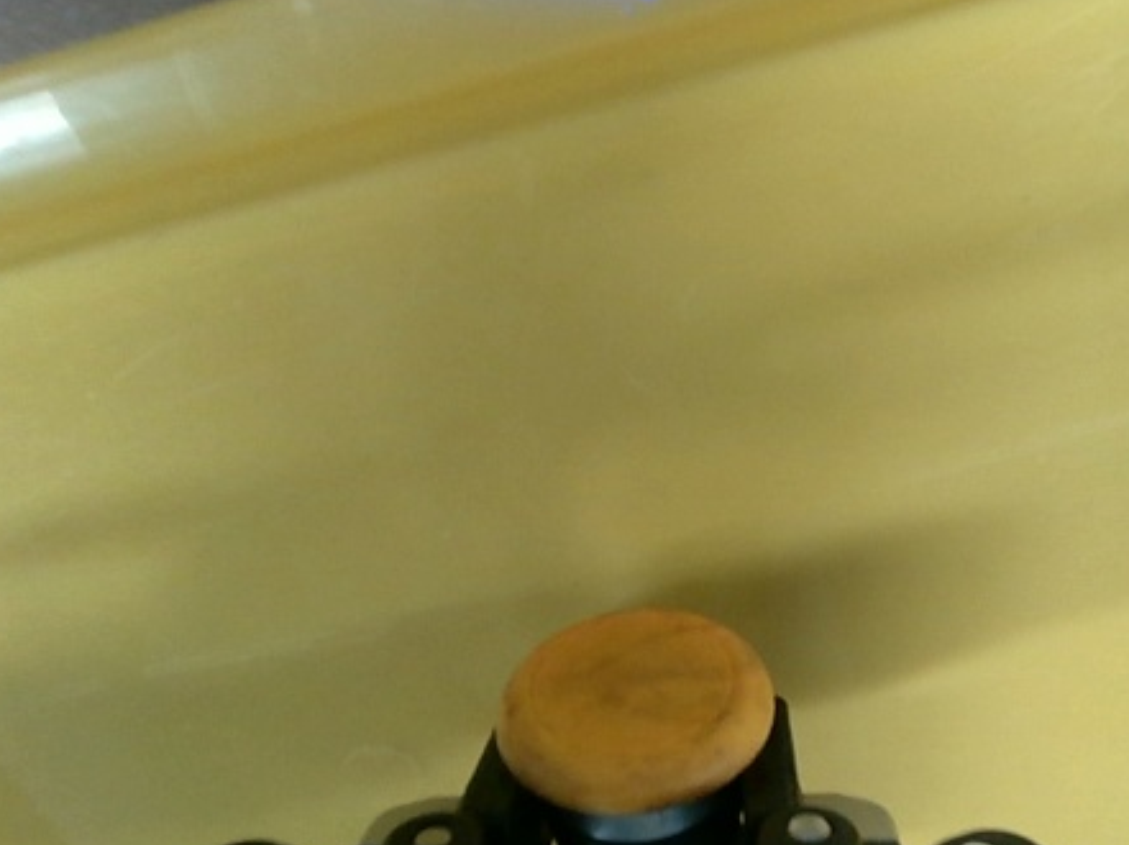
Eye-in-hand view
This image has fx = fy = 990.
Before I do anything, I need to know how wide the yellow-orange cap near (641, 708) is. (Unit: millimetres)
38
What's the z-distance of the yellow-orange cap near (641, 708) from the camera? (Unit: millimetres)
133
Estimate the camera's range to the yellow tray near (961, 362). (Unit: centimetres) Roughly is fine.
15
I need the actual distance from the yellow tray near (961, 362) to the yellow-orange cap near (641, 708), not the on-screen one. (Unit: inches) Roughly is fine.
3
